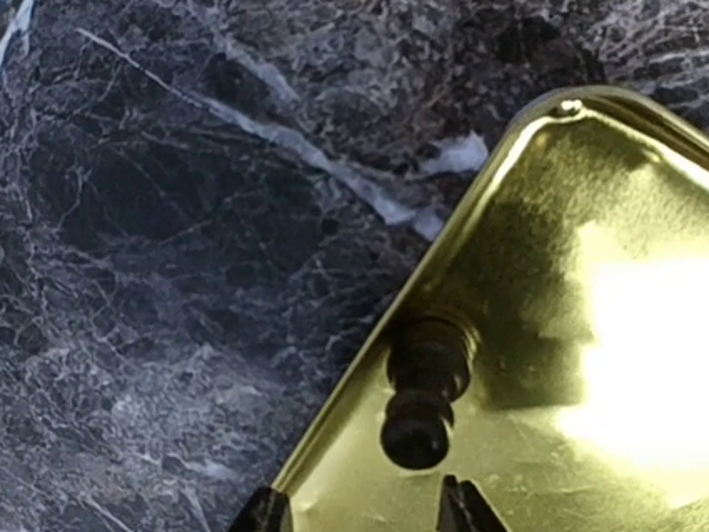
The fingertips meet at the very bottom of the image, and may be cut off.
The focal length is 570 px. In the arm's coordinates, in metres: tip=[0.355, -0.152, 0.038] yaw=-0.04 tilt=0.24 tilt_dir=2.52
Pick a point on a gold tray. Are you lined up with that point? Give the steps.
Gold tray: pixel (676, 427)
Spot straight below the gripper: (387, 432)
Offset right in the image ≈ 0.060 m
Offset up in the image ≈ 0.005 m
Image right, in the arm's axes = (cos(yaw), sin(yaw)) = (cos(-0.04), sin(-0.04)) = (0.999, -0.040)
Image up, in the arm's axes = (-sin(yaw), cos(yaw)) = (0.040, 0.999)
Move = offset right * image right + offset up * image up = 0.060 * (0.999, -0.040) + 0.005 * (0.040, 0.999) = (0.060, 0.003) m
New position = tip + move = (0.355, -0.152) + (0.060, 0.003) = (0.415, -0.149) m
Distance to move = sqrt(0.060^2 + 0.003^2) = 0.060 m
Lined up (within 0.02 m)? 0.060 >= 0.02, so no
